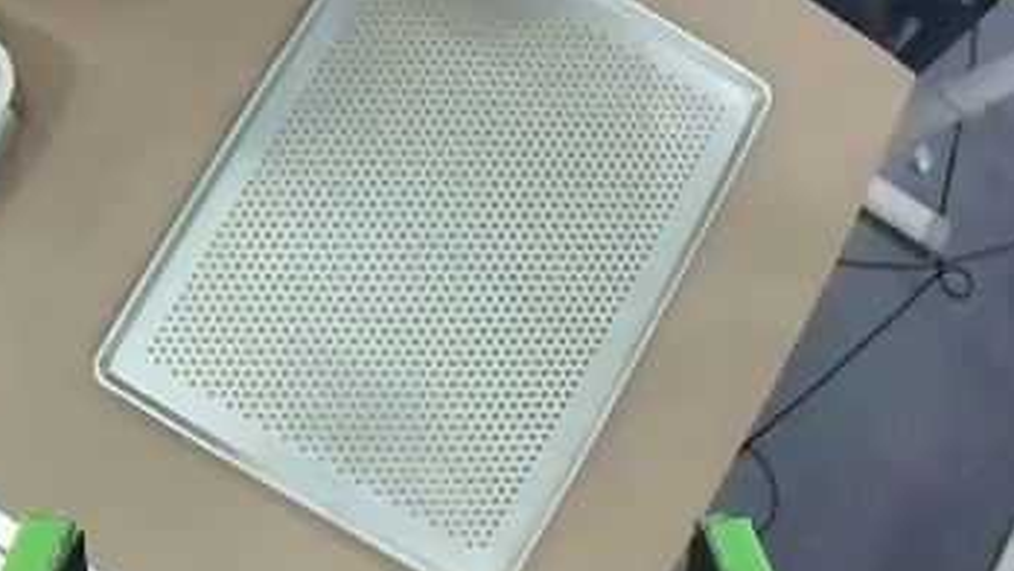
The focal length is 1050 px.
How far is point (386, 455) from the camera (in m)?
0.675
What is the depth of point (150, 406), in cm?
66.9
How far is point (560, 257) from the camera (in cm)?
69.2
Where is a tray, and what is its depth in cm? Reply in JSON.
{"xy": [438, 228], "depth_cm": 69.3}
